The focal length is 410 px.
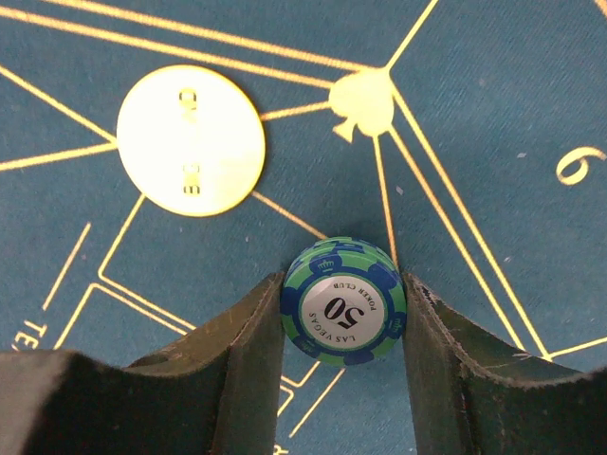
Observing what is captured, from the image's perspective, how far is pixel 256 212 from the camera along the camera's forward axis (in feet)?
0.487

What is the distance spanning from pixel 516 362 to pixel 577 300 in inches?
4.08

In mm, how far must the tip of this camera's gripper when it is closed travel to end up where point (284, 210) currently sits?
40

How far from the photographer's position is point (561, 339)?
15.3 centimetres

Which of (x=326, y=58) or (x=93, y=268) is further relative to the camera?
(x=93, y=268)

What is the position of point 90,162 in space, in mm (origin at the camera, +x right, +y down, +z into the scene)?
(-72, -22, 148)

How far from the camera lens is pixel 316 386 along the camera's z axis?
166 mm

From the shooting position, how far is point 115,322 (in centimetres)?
16.4

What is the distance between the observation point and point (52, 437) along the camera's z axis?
33mm

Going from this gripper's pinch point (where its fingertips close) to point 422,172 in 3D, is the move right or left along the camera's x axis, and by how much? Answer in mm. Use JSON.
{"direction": "right", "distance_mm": 27}

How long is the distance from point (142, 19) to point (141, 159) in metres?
0.043

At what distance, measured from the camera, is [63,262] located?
0.521 feet

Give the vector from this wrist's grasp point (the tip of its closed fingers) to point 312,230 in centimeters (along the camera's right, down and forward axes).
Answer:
(-1.1, -2.7, 0.2)

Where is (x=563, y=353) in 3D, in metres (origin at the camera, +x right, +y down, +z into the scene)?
(0.105, 0.051, 0.155)

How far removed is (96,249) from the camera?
157mm

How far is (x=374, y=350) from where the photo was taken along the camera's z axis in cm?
12.9

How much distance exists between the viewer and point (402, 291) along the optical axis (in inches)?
4.93

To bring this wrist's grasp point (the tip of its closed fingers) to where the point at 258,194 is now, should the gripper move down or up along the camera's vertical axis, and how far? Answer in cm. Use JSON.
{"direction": "up", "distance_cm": 4.0}

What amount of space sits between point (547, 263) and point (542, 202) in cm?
2.4

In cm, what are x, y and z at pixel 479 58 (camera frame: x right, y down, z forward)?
(5.7, -5.5, 12.7)

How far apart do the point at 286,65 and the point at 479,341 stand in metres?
0.100

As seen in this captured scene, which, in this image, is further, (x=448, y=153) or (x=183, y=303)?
(x=183, y=303)

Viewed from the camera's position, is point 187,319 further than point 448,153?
Yes

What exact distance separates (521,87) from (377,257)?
73 mm

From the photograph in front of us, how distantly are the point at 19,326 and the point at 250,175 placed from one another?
0.109 m
